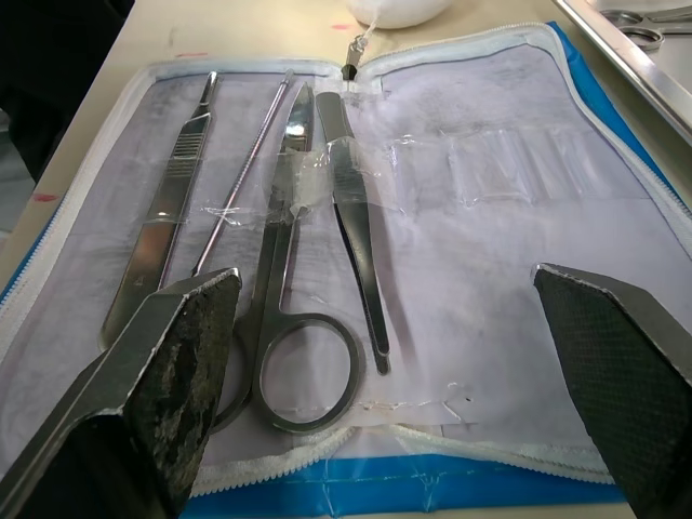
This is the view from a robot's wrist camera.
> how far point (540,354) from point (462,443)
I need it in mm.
27 mm
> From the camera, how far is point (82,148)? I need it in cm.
15.2 cm
